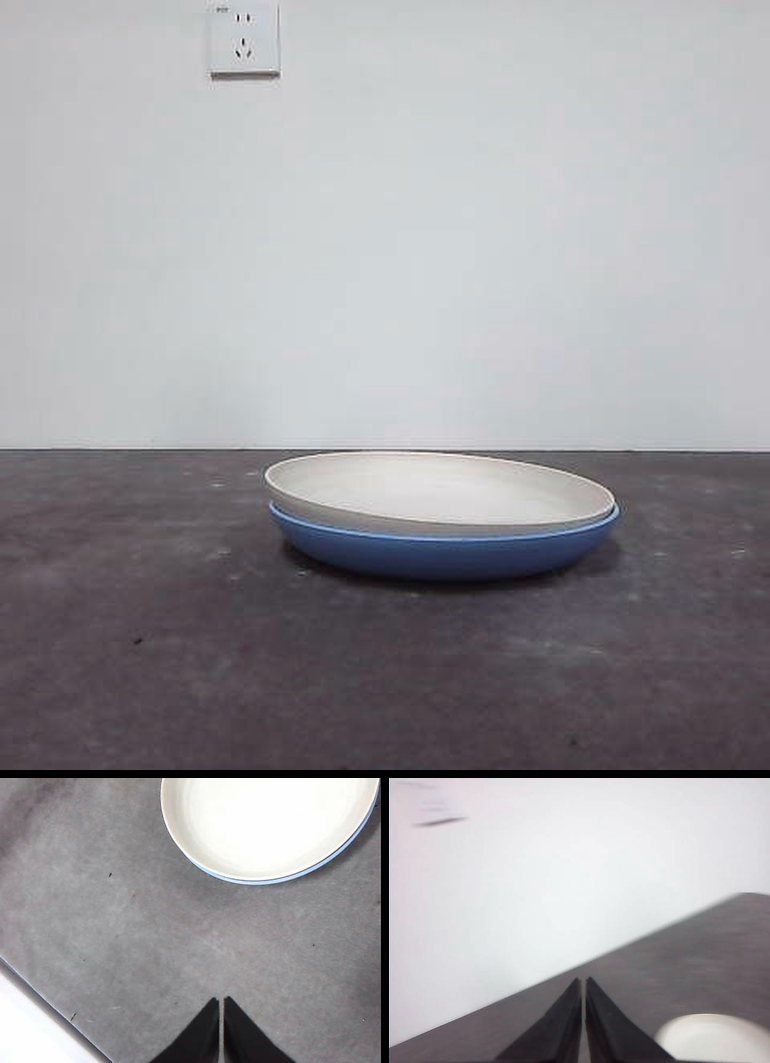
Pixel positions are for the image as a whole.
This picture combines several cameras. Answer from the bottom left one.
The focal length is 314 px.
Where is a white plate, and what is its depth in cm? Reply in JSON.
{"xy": [269, 819], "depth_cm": 30.8}
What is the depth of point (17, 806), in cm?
42.9
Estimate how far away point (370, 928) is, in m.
0.264
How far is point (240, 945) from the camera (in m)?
0.294
